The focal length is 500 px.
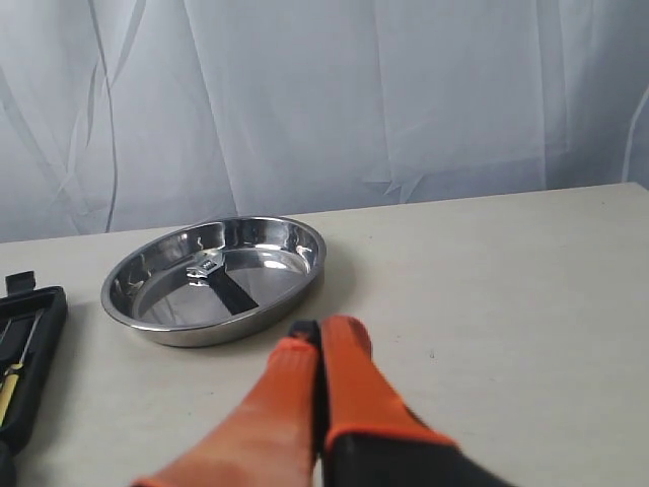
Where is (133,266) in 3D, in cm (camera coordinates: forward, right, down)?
(56.3, -21.3, 5.1)

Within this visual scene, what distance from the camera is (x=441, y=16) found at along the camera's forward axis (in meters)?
0.646

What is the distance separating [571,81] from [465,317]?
409 mm

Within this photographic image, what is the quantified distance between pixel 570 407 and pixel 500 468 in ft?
0.246

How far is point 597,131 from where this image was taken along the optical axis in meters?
0.713

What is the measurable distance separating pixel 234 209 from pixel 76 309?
291mm

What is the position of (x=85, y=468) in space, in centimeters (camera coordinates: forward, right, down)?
(35.9, -16.9, 17.6)

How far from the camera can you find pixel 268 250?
0.617m

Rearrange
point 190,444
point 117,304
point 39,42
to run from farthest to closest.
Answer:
point 39,42
point 117,304
point 190,444

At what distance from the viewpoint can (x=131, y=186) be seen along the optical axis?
788 millimetres

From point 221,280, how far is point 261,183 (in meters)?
0.238

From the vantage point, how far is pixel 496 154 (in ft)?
2.400

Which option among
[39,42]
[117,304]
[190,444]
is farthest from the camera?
[39,42]

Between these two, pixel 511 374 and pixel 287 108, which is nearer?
pixel 511 374

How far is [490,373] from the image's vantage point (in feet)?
1.288

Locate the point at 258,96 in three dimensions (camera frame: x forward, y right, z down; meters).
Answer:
(0.705, -0.092, -0.175)

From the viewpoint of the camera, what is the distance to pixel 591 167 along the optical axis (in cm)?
73.7

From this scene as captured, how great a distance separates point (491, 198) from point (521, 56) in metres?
0.191

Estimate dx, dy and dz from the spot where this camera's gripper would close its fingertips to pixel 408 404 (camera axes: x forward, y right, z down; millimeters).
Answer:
(257, 64, 106)

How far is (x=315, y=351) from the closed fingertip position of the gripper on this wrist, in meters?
0.023

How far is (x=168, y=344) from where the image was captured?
0.454m

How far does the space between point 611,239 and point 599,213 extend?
0.066m

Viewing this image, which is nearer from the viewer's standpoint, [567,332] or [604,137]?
[567,332]

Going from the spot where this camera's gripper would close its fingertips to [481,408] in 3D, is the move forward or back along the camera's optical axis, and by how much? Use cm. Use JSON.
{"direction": "forward", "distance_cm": 24.4}

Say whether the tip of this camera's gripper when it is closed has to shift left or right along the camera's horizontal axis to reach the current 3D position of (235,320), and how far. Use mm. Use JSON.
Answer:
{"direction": "left", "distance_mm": 75}

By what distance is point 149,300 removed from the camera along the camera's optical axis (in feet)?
1.800

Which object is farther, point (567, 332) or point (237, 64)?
point (237, 64)
